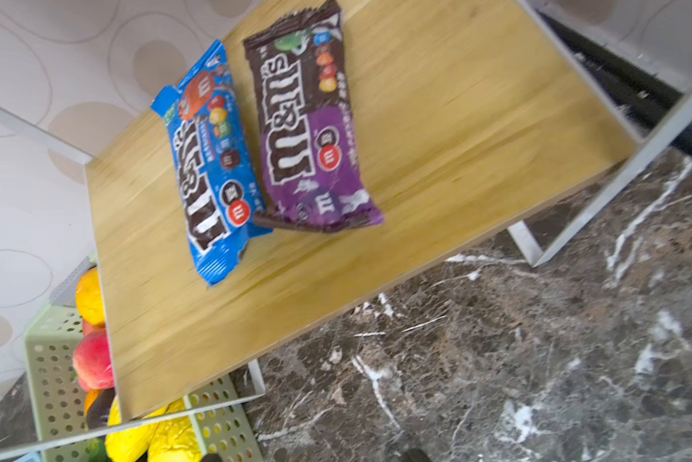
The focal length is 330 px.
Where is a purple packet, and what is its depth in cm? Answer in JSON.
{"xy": [319, 195], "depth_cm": 15.9}
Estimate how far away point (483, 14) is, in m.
0.154
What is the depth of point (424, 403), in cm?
28.8
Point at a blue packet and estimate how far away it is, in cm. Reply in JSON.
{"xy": [221, 198], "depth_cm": 17.9}
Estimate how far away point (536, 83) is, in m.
0.140
